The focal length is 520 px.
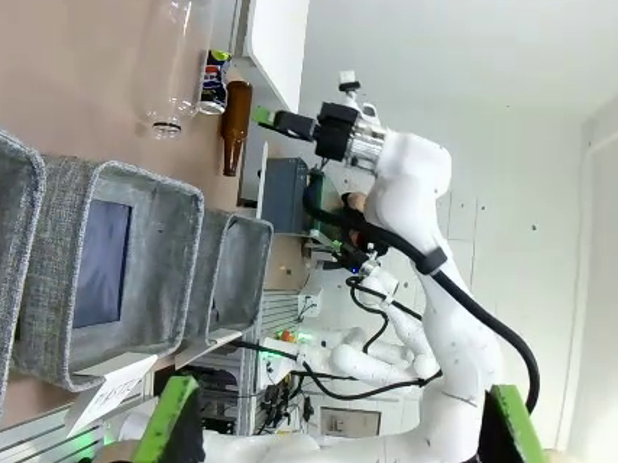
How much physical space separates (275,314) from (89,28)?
1.884 m

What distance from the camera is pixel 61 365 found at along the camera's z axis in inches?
17.00

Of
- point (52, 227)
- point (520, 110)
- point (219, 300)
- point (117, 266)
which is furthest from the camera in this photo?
point (520, 110)

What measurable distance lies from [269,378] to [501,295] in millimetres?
2296

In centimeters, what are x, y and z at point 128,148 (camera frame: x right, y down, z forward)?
(-24.8, -11.7, 68.9)

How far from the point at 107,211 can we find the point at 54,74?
19.7 cm

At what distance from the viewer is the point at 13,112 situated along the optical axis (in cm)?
45.4

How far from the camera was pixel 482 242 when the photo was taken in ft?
12.377

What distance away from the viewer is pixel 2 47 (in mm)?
421

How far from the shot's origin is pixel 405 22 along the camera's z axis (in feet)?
8.680

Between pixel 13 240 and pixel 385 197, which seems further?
pixel 385 197

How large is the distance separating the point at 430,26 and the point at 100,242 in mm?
2466

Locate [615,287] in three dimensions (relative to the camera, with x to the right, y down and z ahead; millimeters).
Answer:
(1935, 326, 2909)

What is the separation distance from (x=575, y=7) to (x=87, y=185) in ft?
8.040

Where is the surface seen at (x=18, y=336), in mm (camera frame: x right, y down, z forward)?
(-276, 96, 438)

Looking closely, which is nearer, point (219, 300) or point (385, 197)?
point (385, 197)

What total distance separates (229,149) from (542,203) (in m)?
3.255

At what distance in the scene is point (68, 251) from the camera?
43.4cm

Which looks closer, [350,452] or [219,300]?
[350,452]

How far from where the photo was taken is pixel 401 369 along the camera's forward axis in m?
1.978

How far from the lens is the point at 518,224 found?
371.8 centimetres

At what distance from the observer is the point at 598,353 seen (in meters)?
3.068

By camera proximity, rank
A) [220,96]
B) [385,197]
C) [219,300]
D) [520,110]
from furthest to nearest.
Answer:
[520,110]
[219,300]
[220,96]
[385,197]
